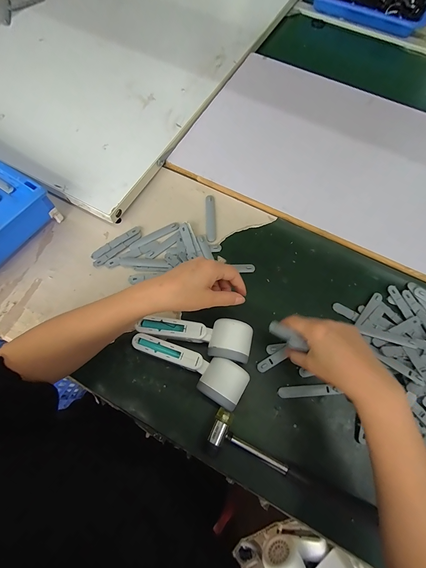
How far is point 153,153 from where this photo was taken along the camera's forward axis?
1.610 ft

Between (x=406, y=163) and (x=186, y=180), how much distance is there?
0.505 metres

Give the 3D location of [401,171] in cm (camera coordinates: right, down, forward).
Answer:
(43.3, -25.9, 59.4)

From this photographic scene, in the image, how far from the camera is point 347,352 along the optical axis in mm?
280

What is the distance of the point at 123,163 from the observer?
0.479m

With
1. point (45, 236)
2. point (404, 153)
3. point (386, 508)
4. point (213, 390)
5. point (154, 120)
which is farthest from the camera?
point (404, 153)

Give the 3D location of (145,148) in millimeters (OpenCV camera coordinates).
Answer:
(-129, -259, 496)

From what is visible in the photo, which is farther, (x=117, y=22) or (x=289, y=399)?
(x=117, y=22)

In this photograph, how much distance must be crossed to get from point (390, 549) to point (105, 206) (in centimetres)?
55.1

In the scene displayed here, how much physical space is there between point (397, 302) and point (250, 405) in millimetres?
295

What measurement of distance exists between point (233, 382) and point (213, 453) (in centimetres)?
9.3

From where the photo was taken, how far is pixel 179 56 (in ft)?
1.980

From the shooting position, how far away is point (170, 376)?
0.387 metres

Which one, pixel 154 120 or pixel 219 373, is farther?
pixel 154 120

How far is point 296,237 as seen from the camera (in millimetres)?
472

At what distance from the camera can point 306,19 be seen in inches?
29.35

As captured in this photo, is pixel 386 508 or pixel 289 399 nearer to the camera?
pixel 386 508

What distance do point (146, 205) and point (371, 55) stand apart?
0.782 m

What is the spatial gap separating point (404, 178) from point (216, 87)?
0.473 metres

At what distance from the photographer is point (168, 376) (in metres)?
0.387

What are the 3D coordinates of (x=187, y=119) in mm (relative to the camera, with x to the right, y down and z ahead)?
(-53, -342, 538)

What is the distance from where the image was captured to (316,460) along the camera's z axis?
14.00 inches

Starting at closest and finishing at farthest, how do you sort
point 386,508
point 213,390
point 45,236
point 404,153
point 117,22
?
1. point 386,508
2. point 213,390
3. point 45,236
4. point 404,153
5. point 117,22
